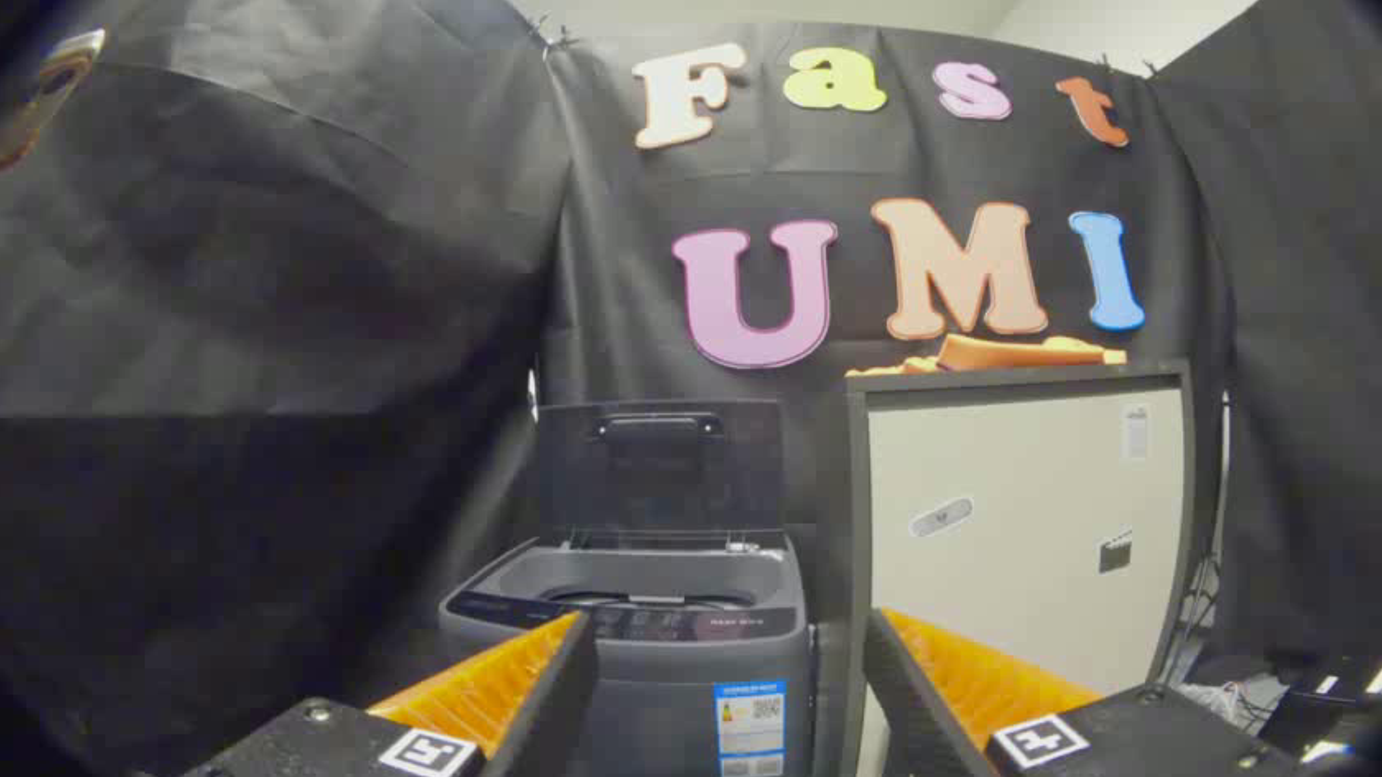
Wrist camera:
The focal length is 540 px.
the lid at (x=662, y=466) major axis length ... 33.7 centimeters.
